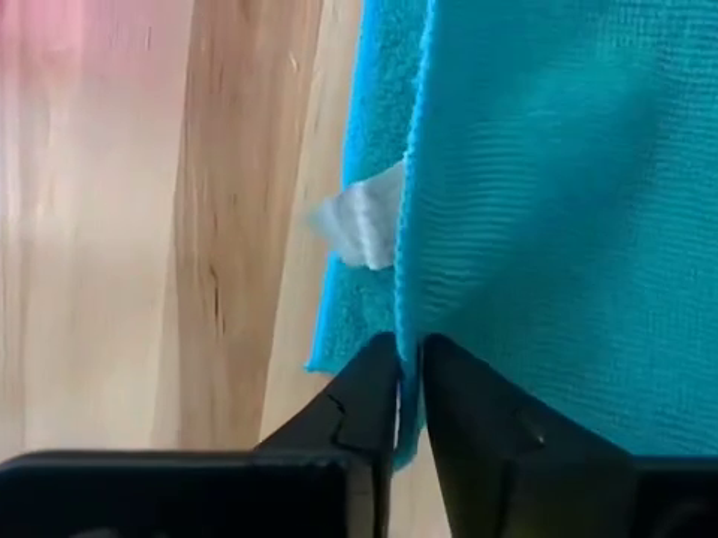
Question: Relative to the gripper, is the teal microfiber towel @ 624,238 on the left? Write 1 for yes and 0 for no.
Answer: 0

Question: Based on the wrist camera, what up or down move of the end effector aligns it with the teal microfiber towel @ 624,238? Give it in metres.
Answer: 0.025 up

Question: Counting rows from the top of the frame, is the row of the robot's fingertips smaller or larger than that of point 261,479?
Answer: smaller

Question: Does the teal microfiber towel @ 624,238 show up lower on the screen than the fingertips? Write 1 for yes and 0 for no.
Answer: 0

